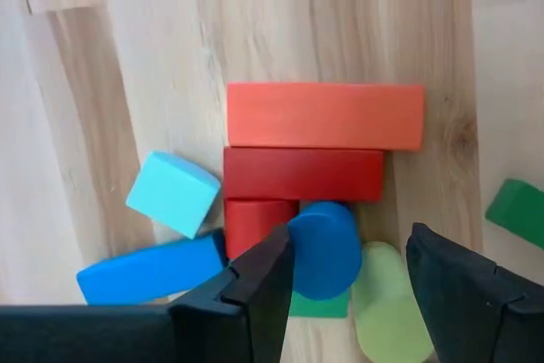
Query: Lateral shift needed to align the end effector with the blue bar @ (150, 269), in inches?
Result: left by 3.8 inches
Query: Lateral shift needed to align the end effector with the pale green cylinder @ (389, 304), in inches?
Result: right by 0.6 inches
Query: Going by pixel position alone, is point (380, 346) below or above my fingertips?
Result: below
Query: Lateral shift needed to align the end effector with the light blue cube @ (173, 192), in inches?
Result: left by 3.1 inches
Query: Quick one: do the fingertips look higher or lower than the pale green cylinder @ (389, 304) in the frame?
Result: higher
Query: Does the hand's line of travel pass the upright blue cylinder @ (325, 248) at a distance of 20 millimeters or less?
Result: yes
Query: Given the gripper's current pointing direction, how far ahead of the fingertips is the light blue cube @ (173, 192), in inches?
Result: 1.8 inches
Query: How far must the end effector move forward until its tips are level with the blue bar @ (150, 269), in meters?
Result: 0.042 meters
